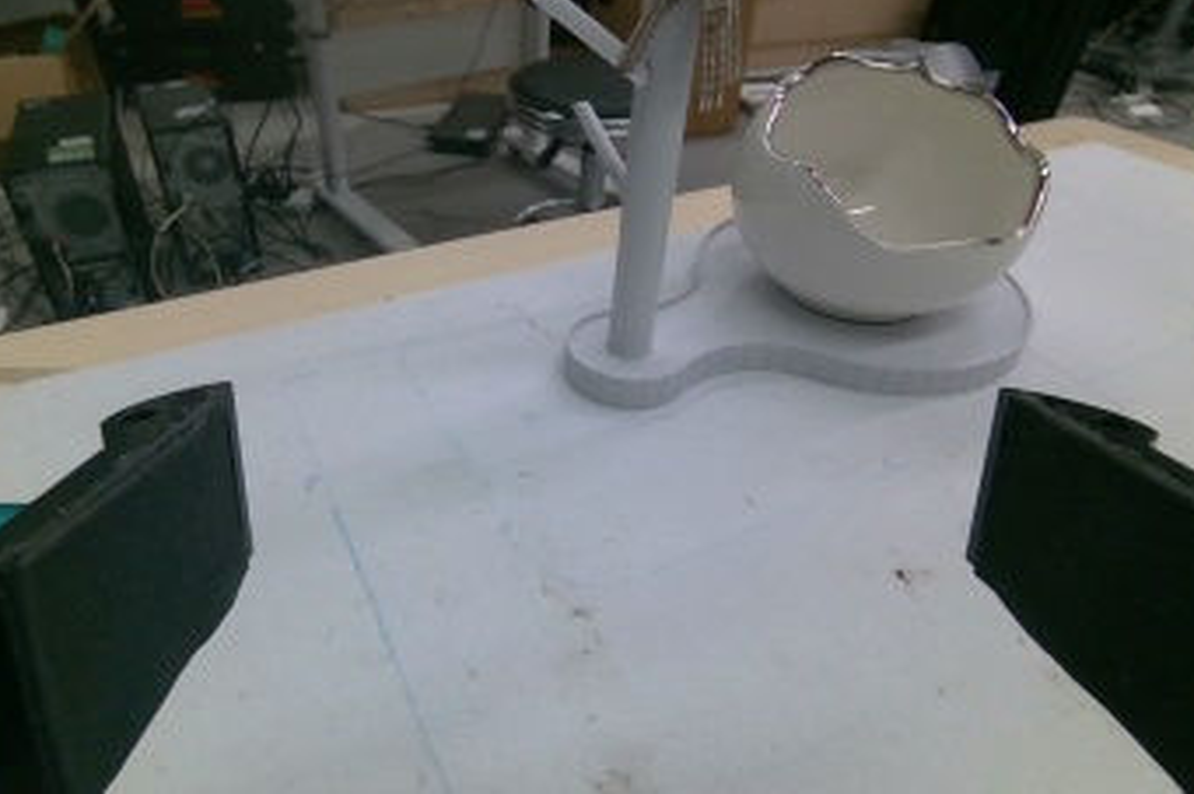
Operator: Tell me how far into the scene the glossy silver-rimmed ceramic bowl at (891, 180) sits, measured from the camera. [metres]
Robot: about 0.397 metres
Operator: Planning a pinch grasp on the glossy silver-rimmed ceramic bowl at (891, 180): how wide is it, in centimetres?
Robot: about 12.8 centimetres
